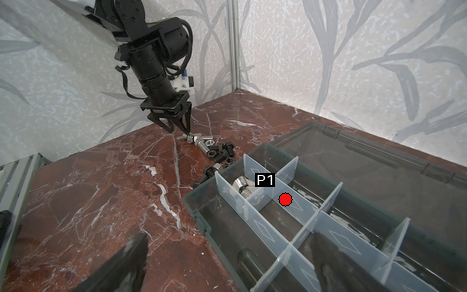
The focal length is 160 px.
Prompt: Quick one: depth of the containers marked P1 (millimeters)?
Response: 260 mm

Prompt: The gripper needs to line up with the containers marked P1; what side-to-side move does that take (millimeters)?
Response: Right by 95 mm

